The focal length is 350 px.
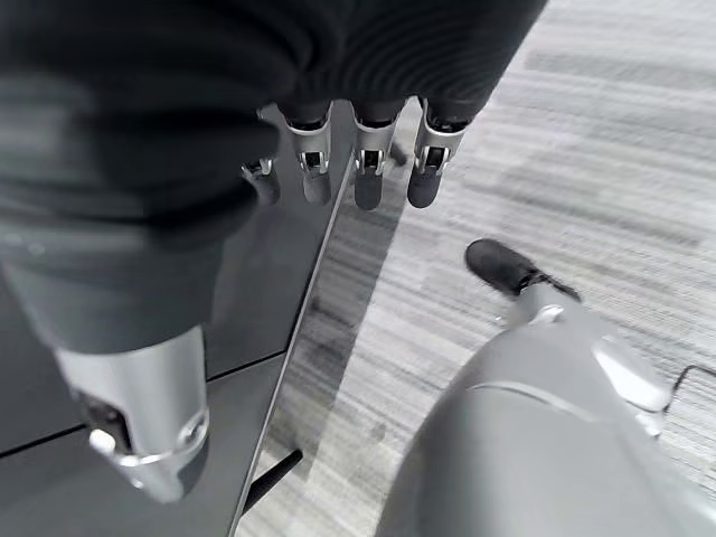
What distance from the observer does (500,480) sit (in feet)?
0.369

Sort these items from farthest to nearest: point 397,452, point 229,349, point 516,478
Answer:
point 397,452
point 229,349
point 516,478

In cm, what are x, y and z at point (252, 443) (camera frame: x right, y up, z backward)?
(-12.7, -22.7, -50.8)

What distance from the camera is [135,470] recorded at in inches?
2.93

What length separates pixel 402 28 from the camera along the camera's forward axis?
0.222ft

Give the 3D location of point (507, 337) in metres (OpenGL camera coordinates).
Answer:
(0.101, -0.032, -0.216)

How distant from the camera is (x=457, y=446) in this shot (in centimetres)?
12.9

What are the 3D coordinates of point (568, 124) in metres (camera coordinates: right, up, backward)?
(0.360, 0.255, -0.562)

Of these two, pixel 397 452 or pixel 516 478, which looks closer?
pixel 516 478

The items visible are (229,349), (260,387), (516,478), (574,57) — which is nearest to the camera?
(516,478)

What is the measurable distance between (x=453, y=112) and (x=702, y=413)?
2.133 feet

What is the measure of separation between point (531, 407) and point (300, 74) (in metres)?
0.145

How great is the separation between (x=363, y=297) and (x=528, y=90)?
460 mm

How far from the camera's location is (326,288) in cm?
77.4

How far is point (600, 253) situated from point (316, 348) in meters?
0.549

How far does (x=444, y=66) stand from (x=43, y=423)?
321 millimetres

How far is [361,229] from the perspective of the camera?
73.1 centimetres

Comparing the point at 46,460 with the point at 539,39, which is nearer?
the point at 46,460

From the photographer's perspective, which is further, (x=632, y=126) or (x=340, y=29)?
(x=632, y=126)

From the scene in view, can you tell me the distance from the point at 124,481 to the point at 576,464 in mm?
369

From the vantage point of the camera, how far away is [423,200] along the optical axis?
175mm

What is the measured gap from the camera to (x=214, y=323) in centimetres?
35.0

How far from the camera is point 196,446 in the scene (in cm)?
8.1
